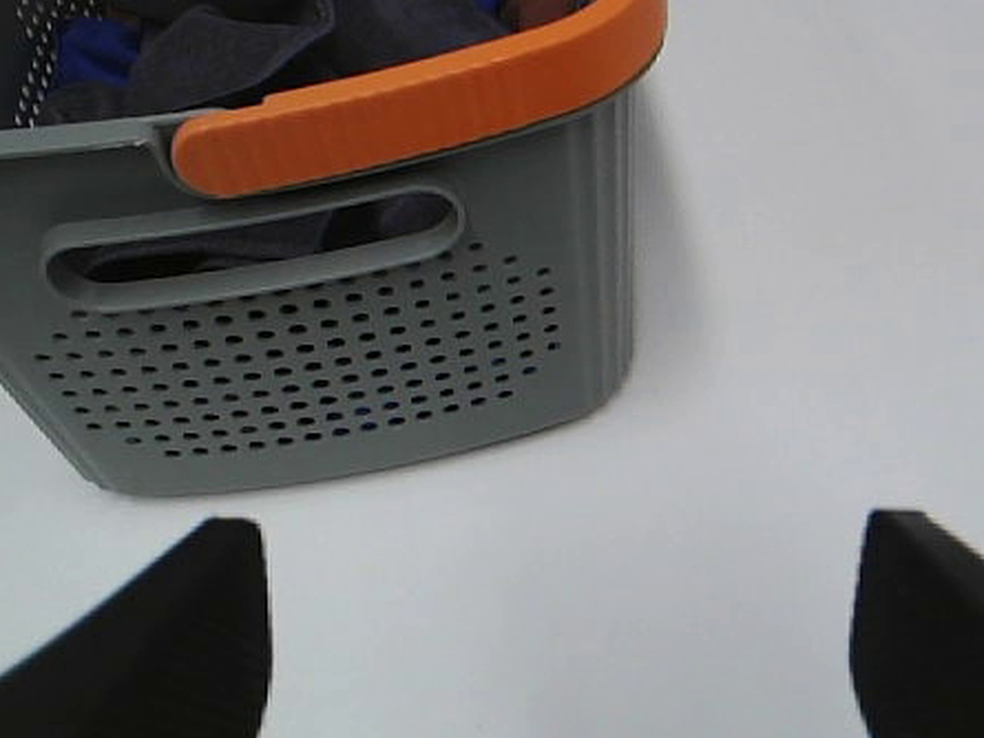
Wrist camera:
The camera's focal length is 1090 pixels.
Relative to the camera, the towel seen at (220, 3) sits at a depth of seventeen inches.
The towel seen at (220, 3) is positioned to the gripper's left.
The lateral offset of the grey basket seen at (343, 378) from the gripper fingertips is three inches to the left.
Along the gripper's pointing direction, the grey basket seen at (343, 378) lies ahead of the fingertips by nine inches.
